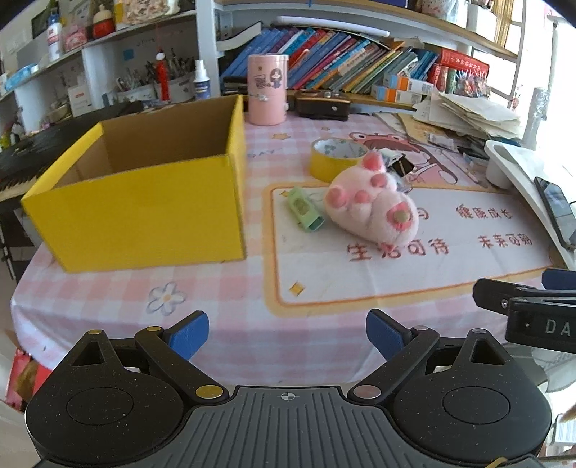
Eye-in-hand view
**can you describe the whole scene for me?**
a black gripper is reaching over a table with a pink and white checked cover and a printed mat. on the table there's an open yellow box, a pink plush, a small green item and a roll of tape. behind it are shelves with a row of books, stacks of paper and other clutter.

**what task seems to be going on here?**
probably putting tabletop items into a box

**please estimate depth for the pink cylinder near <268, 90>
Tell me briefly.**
Roughly 49 centimetres from the viewpoint.

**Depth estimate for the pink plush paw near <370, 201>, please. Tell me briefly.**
26 centimetres.

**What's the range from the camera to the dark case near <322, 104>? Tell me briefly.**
Maybe 56 centimetres.

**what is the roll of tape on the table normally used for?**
it's used for sticking things together or sealing packages.

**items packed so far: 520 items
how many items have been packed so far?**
520 items have been packed so far.

